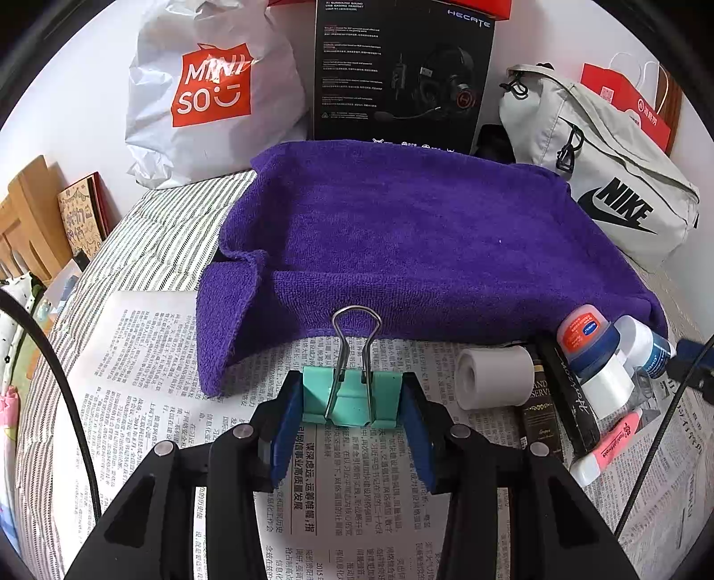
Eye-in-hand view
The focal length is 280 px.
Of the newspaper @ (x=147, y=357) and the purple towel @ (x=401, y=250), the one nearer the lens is the newspaper.
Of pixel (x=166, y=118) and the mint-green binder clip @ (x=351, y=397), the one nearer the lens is the mint-green binder clip @ (x=351, y=397).
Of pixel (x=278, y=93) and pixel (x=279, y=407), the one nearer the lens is pixel (x=279, y=407).
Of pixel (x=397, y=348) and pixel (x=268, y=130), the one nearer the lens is pixel (x=397, y=348).
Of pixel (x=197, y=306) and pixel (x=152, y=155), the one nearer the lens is pixel (x=197, y=306).
